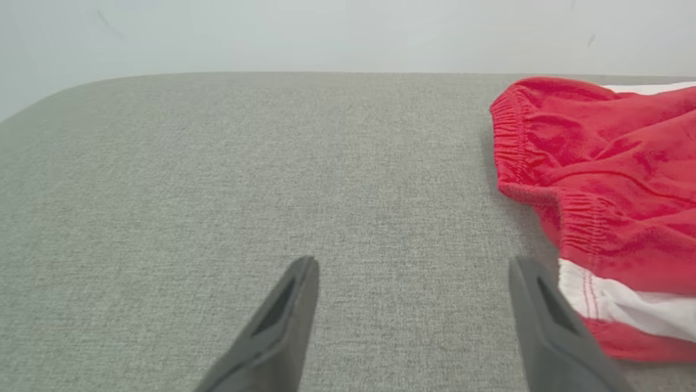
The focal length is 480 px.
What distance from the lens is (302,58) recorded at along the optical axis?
2.119 feet

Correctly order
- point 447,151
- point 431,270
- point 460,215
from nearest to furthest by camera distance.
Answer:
point 431,270 < point 460,215 < point 447,151

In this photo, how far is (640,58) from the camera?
0.60 m

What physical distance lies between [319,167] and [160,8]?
0.44 meters

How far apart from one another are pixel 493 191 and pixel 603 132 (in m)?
0.08

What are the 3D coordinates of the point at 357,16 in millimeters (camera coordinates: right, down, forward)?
(14, -220, 616)

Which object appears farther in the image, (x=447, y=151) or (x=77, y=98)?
(x=77, y=98)

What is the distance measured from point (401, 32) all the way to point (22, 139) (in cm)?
42.3

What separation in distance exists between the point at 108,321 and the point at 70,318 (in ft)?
0.06

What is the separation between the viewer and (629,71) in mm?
613

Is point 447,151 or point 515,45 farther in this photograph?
point 515,45

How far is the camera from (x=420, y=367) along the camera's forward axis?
18.2 centimetres

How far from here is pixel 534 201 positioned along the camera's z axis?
23.4 cm

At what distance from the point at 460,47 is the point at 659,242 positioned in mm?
499

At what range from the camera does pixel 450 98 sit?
0.39m

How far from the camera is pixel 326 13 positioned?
61.8cm

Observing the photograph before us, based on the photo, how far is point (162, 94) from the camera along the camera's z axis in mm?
435

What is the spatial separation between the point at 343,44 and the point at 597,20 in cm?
32.4

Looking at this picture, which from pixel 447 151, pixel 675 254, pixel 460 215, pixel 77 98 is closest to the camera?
pixel 675 254

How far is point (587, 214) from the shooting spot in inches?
7.32

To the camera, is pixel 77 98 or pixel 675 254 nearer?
pixel 675 254

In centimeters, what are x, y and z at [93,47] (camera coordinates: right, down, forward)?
(-32.1, -18.6, 66.1)

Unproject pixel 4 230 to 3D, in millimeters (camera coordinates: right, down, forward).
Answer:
(-191, 20, 282)
